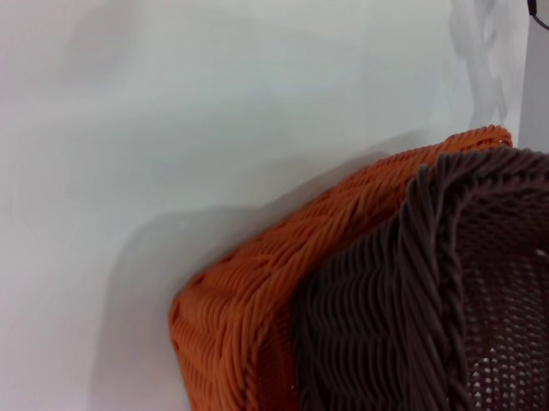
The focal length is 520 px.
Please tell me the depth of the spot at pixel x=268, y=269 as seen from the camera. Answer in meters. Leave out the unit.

0.25

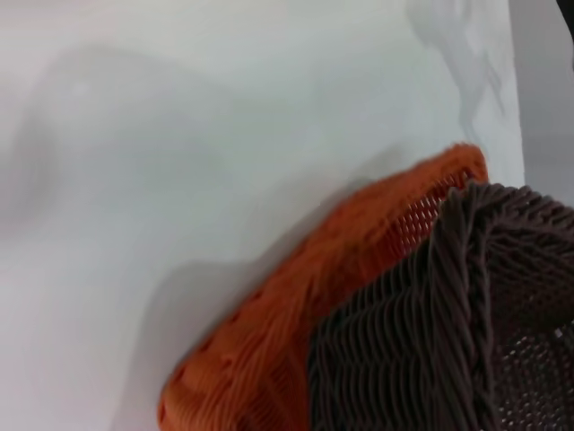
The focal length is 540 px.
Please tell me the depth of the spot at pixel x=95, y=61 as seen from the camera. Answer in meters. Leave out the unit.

0.27

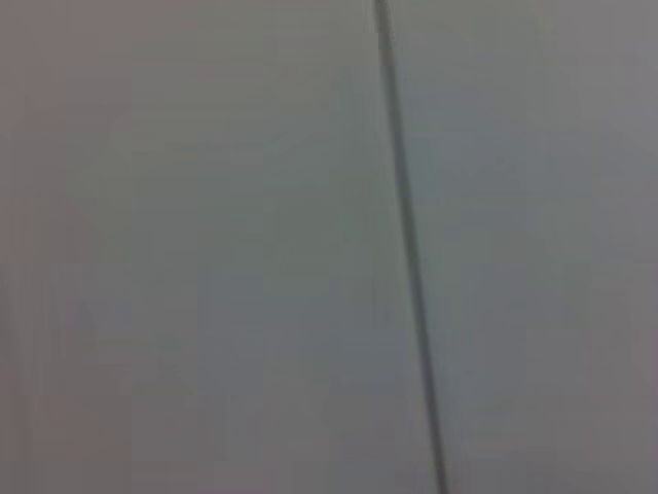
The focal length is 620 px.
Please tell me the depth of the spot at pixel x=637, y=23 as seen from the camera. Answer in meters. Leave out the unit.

0.34

